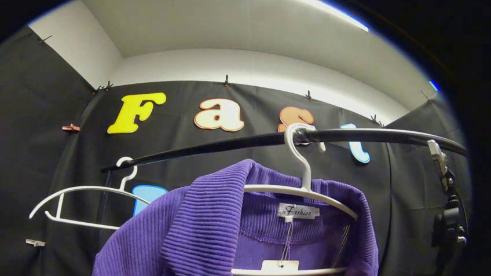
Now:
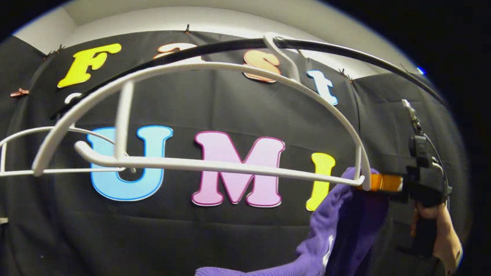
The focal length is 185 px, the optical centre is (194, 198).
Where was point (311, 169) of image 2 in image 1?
hidden
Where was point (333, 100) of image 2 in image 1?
[365, 157]
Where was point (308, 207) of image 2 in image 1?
hidden
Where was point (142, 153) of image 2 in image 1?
hidden
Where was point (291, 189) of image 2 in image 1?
hidden
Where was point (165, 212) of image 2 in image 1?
hidden
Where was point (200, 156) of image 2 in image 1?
hidden
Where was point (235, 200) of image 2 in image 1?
hidden
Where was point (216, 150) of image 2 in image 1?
hidden
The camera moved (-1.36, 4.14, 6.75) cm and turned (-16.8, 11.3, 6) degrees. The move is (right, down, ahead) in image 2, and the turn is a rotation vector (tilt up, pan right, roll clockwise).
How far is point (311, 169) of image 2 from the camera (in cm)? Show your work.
In image 1: hidden, so can't triangulate
Estimated depth ≈ 65.1 cm
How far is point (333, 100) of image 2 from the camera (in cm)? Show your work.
In image 1: (365, 157)
Lens distortion: too large to triangulate
Estimated depth ≈ 59.7 cm
